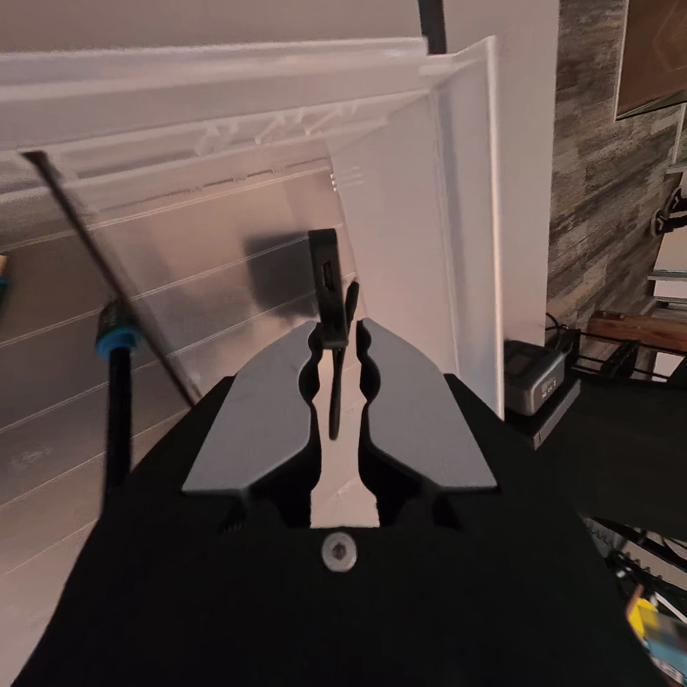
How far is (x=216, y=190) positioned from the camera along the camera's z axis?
0.16 m

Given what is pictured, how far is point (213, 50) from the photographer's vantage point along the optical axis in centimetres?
6.7

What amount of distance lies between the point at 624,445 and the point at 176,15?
82.1cm

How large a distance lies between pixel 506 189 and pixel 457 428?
1.005 ft

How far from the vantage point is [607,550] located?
3.57m

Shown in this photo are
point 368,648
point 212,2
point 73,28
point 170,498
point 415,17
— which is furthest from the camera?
point 415,17

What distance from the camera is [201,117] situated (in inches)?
3.17

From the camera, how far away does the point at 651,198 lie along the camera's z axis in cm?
248.9

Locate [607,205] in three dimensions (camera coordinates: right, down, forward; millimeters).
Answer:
(1818, -953, 2070)

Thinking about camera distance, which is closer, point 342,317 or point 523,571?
point 523,571

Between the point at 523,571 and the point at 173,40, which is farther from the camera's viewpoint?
the point at 173,40

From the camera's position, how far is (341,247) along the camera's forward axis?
0.21 metres

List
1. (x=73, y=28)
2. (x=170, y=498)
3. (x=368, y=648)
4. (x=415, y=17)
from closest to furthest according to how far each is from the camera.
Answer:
(x=368, y=648), (x=170, y=498), (x=73, y=28), (x=415, y=17)

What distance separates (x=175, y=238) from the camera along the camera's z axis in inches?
6.04

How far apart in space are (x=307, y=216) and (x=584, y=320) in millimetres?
2880

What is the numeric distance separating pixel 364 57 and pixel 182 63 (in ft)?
0.16

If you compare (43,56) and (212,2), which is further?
(212,2)

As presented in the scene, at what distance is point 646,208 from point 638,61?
1.30 meters

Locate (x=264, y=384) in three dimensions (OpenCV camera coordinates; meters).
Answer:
(-0.024, 0.012, 0.092)

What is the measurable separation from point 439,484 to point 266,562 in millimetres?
37

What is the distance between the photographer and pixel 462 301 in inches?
6.56

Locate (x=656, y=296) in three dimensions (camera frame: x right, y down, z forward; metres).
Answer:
(3.132, -0.478, 3.000)

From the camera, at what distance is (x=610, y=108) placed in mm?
1763
